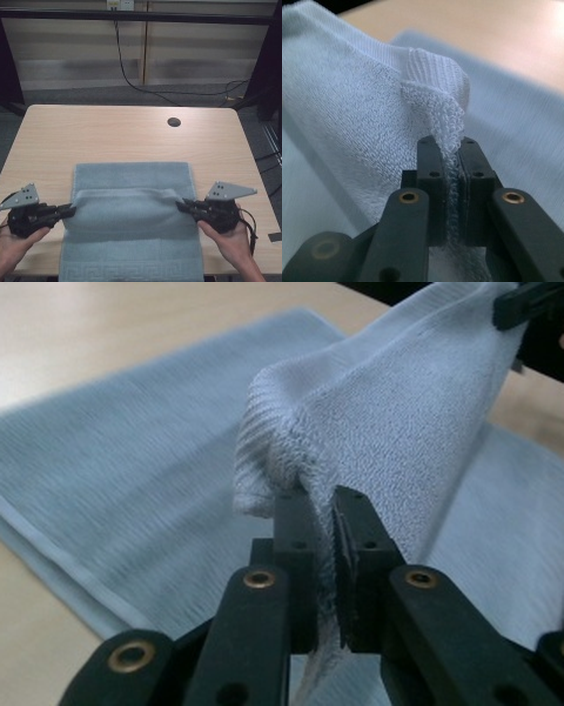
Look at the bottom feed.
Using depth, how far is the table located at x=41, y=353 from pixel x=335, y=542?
Roughly 0.312 m.

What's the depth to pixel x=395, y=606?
About 0.068 m from the camera.

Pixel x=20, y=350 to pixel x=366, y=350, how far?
About 0.271 m apart.

